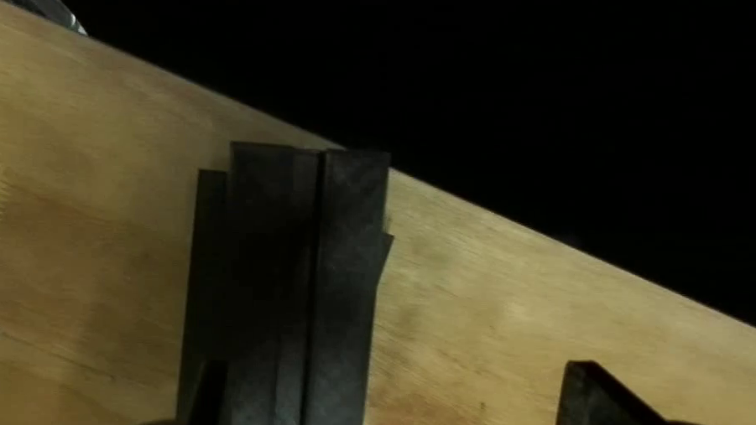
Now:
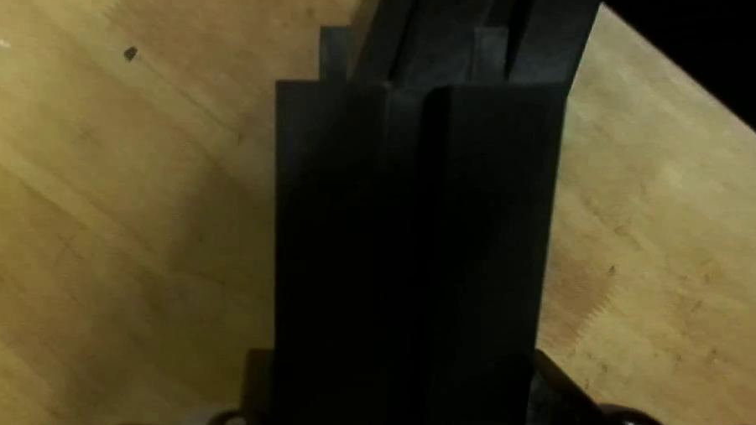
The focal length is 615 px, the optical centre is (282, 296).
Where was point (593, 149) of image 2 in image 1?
[438, 307]
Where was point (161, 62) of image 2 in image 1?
[23, 332]
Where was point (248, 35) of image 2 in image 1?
[95, 288]
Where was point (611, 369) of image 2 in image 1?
out of view
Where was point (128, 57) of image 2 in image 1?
out of view
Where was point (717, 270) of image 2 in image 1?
hidden
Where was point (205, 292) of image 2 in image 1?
out of view
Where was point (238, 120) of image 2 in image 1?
[107, 363]
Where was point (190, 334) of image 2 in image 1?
out of view
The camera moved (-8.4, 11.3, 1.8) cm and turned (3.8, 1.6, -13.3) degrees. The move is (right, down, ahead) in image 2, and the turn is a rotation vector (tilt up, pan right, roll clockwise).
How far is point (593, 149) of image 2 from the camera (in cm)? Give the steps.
In image 1: (438, 307)
Lens distortion: small
With the camera's turn undone = (438, 307) rotated by (-3.8, -1.6, 13.3) degrees = (409, 381)
Parallax in y = 381 - 149 = 232 px
Pixels from centre = 381 - 296 = 85 px
Depth = (focal length * move down - pixels from centre * move ahead) / parallax = (615 * 11.3 - 85 * 1.8) / 232 = (6949.5 - 153) / 232 = 6796.5 / 232 = 29.3 cm
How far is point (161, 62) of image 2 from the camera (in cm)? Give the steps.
In image 1: (23, 332)
Lens distortion: small
With the camera's turn undone = (23, 332) rotated by (-3.8, -1.6, 13.3) degrees = (-4, 310)
Parallax in y = 310 - 62 = 248 px
Pixels from centre = 310 - 296 = 14 px
Depth = (focal length * move down - pixels from centre * move ahead) / parallax = (615 * 11.3 - 14 * 1.8) / 248 = (6949.5 - 25.2) / 248 = 6924.3 / 248 = 27.9 cm
